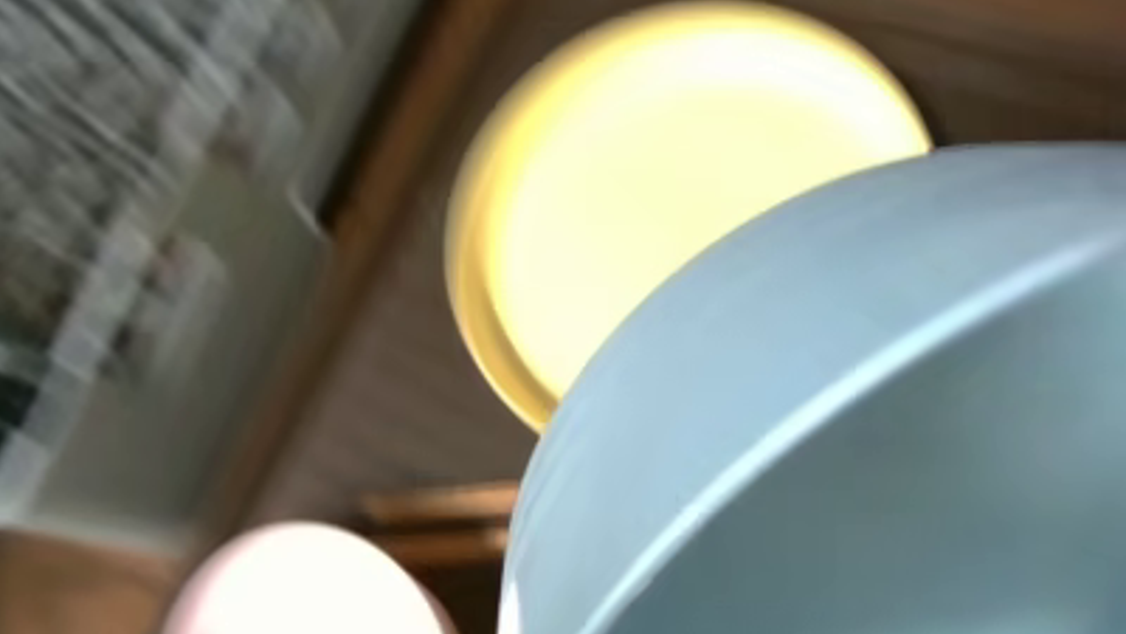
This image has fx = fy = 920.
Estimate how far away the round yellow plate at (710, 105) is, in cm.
35.6
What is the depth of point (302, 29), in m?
0.373
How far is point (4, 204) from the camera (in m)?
0.483
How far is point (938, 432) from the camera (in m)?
0.130
